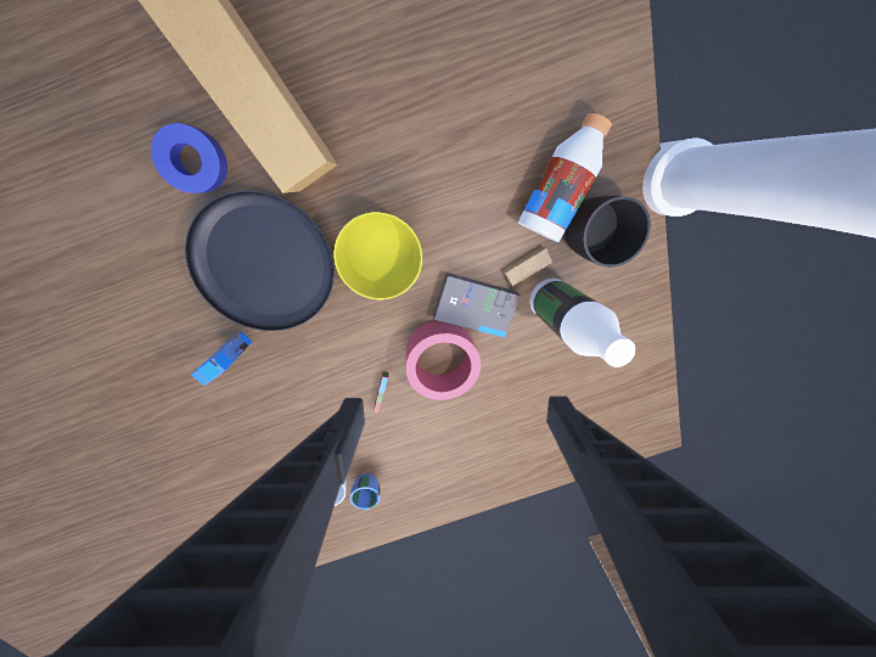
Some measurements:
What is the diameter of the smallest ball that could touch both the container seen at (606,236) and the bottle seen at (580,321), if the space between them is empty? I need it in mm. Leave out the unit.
37
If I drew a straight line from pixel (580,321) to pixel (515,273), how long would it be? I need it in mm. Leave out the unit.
124
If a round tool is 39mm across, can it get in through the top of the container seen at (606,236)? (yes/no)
Yes
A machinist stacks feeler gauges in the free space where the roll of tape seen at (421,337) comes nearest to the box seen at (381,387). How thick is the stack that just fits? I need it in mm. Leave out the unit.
31
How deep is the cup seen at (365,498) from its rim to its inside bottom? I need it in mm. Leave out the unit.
31
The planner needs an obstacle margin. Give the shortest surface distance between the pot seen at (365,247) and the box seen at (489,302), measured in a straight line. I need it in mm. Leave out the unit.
43
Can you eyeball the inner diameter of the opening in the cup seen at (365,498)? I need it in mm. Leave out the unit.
41
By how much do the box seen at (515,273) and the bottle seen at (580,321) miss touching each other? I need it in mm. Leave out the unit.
22
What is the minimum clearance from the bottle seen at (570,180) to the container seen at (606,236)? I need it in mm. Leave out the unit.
7
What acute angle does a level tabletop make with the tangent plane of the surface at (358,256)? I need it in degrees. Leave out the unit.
0
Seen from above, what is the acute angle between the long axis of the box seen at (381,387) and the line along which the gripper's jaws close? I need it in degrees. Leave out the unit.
73
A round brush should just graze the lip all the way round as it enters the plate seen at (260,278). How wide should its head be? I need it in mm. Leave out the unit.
169
